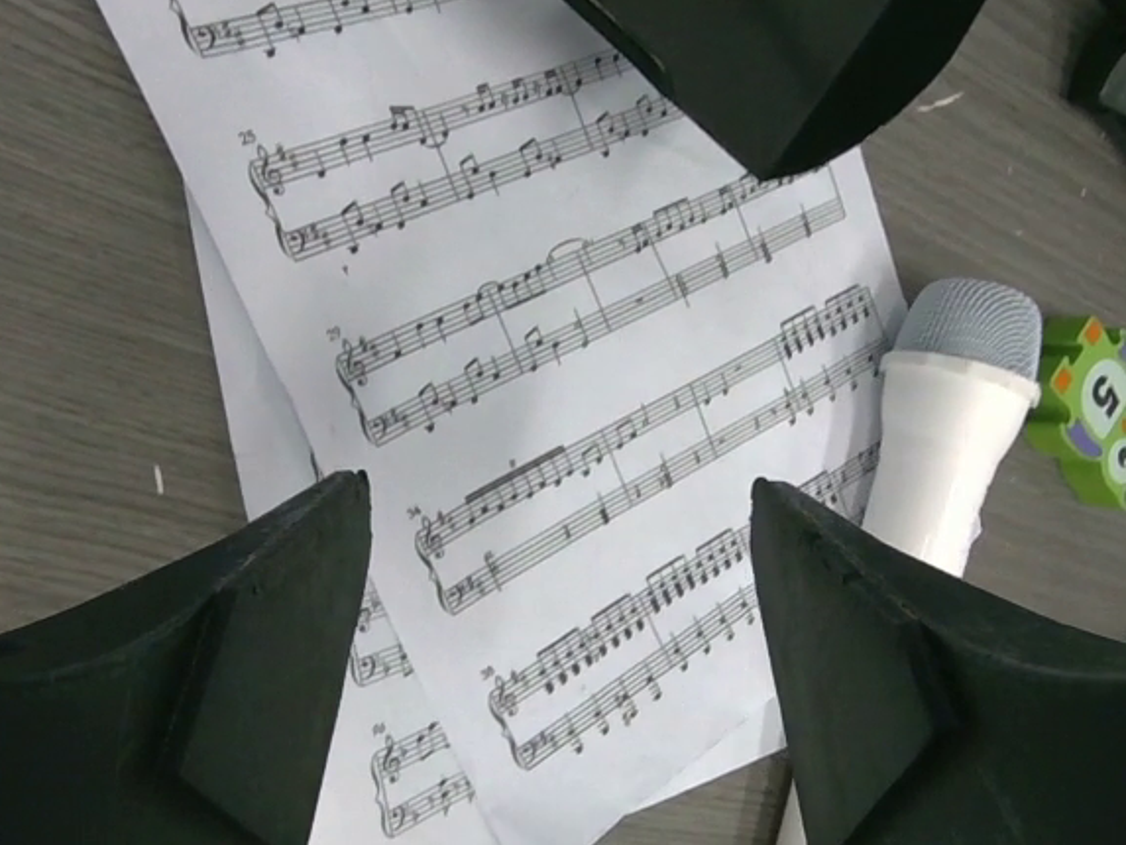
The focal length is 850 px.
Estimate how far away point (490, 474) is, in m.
0.241
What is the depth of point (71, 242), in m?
0.201
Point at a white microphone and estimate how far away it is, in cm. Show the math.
Pixel: (961, 390)
Opposite edges: (883, 388), (1011, 444)
Size in pixels = √((1011 - 883)² + (444 - 388)²) = 140 px
True size ≈ 4.2 cm
Distance = focal length · true size / size in pixels = 850 · 4.2 / 140 = 25.5 cm
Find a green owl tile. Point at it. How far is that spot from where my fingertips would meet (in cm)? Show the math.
Where the fingertips would meet: pixel (557, 492), depth ≈ 14.9 cm
Green owl tile: pixel (1101, 419), depth ≈ 32.1 cm
Forward = object depth - fingertip depth = 32.1 - 14.9 = 17.2 cm
Right of the fingertips ≈ 20.4 cm
Down from the fingertips ≈ -0.7 cm
Total distance = √(forward² + right² + down²) = √(17.2² + 20.4² + (-0.7)²) = 26.7 cm
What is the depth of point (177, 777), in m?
0.077
